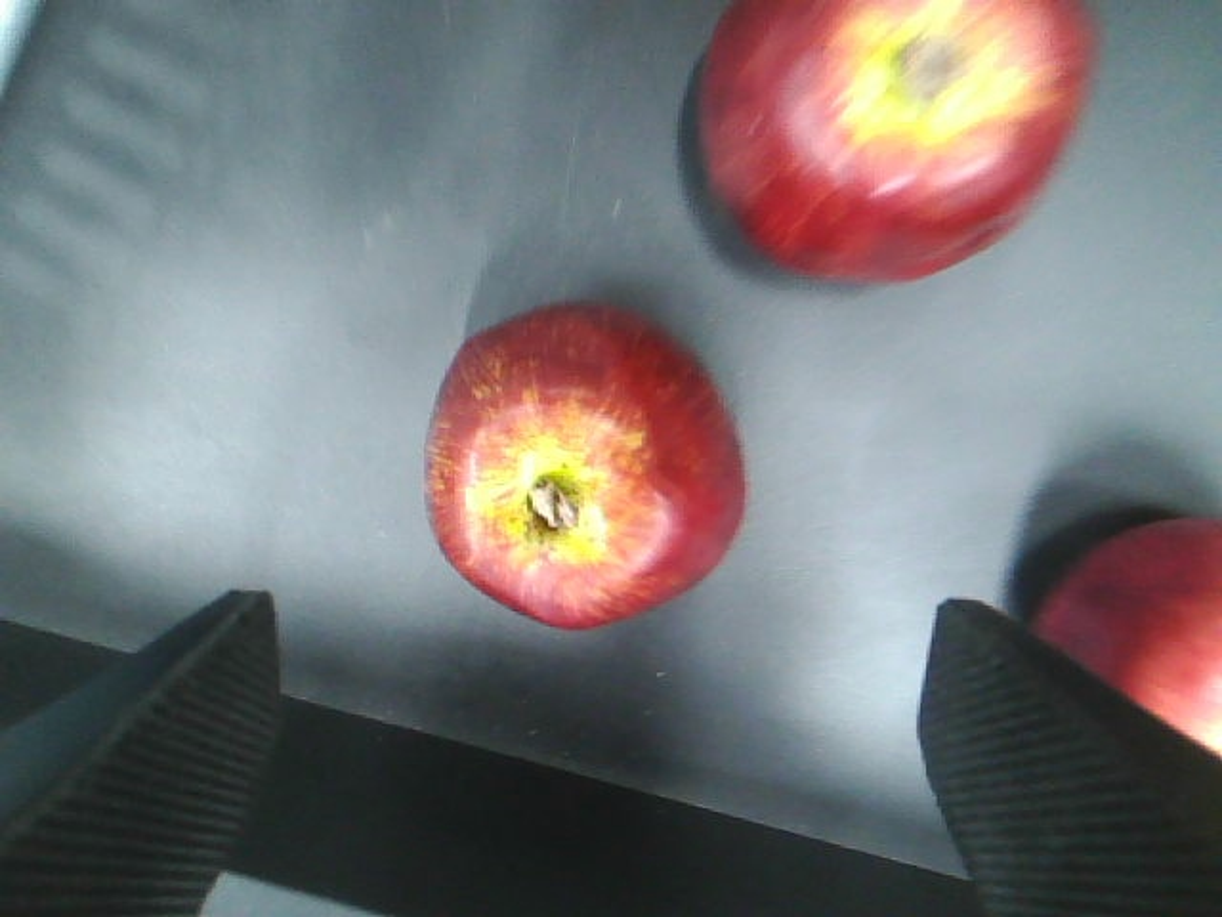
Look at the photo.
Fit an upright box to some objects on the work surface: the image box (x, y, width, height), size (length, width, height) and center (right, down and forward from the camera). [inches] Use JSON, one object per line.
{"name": "red apple", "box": [428, 304, 317, 325], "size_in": [2.4, 2.4, 3.0], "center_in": [-0.1, -0.2, 8.5]}

